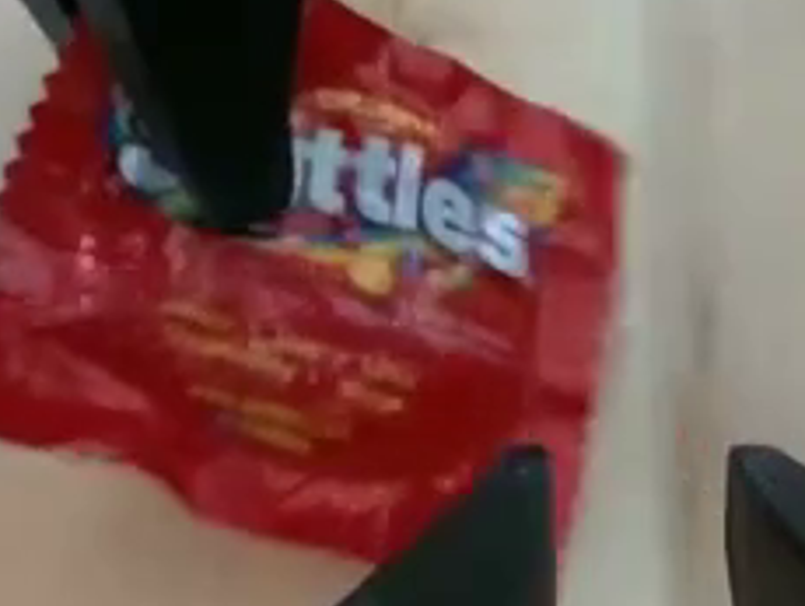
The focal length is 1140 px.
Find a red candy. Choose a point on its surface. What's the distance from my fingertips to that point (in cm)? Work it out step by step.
Where the fingertips would meet: pixel (644, 493), depth ≈ 11.0 cm
Red candy: pixel (306, 369), depth ≈ 14.3 cm
Forward = object depth - fingertip depth = 14.3 - 11.0 = 3.3 cm
Right of the fingertips ≈ -3.9 cm
Down from the fingertips ≈ -1.0 cm
Total distance = sqrt(forward^2 + right^2 + down^2) = sqrt(3.3^2 + (-3.9)^2 + (-1.0)^2) = 5.2 cm
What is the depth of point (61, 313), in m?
0.134
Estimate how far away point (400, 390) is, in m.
0.147
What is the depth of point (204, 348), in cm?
13.9
